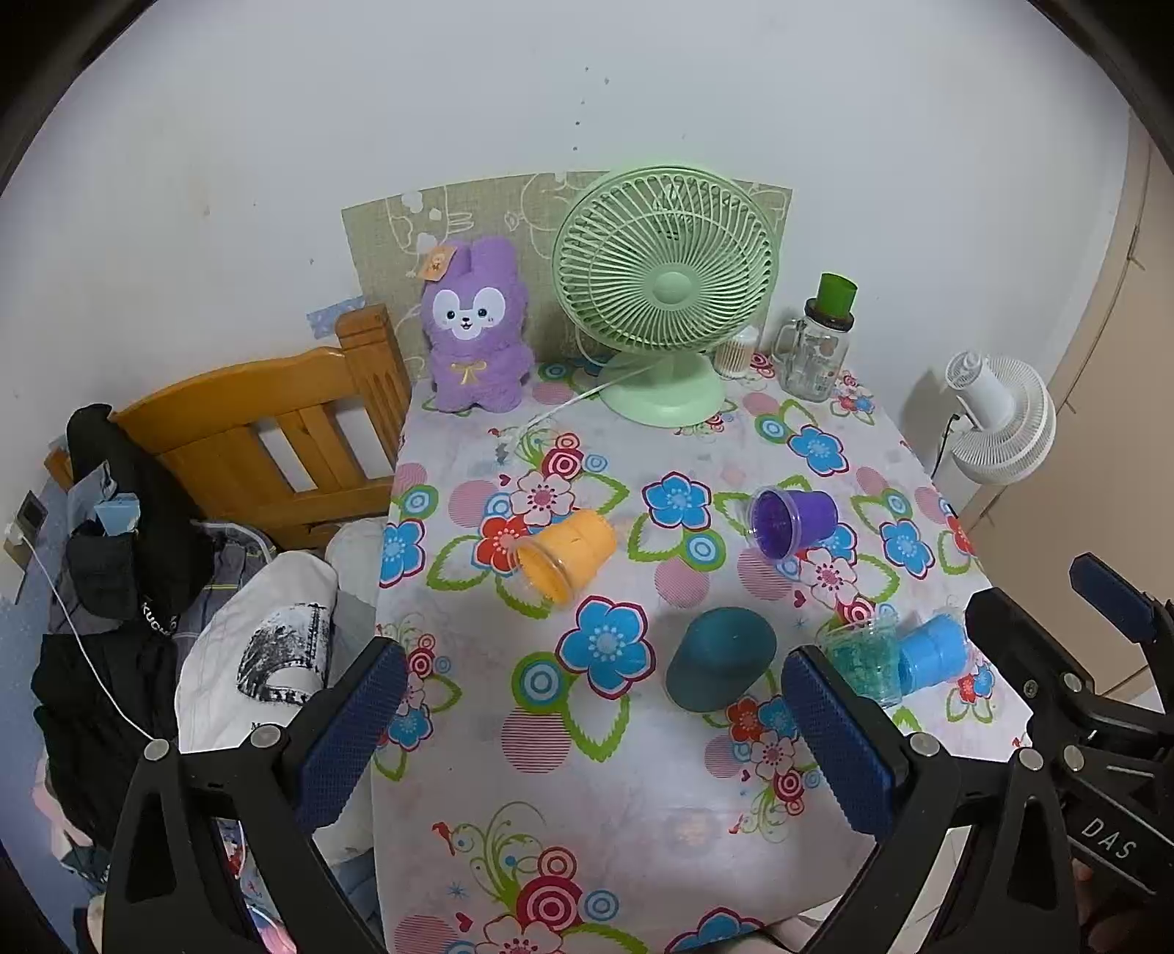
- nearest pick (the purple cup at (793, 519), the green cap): purple cup
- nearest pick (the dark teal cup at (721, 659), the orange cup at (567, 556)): dark teal cup
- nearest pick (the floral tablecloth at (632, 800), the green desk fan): floral tablecloth
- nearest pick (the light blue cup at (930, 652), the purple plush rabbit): light blue cup
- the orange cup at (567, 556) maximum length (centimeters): 9.4
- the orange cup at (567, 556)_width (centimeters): 5.9
